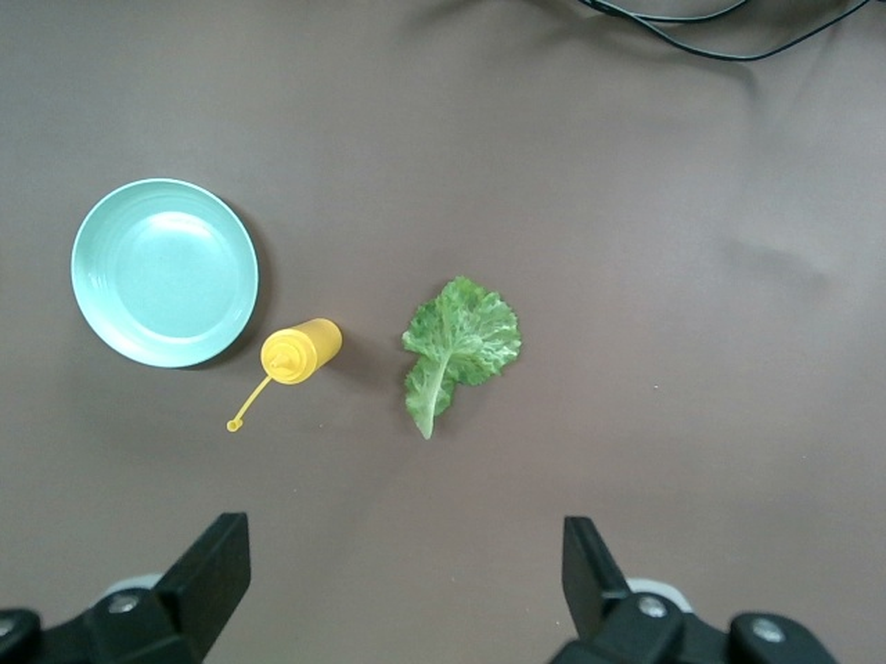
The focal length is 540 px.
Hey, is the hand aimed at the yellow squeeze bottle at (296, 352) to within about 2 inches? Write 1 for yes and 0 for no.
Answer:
0
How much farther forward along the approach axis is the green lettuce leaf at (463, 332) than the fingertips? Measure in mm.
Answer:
418
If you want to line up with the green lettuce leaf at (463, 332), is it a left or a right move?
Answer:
right
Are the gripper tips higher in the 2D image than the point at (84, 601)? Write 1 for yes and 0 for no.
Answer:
1
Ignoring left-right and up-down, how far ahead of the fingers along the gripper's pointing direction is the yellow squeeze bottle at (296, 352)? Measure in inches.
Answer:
11.3
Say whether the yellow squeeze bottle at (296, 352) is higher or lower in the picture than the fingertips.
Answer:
higher
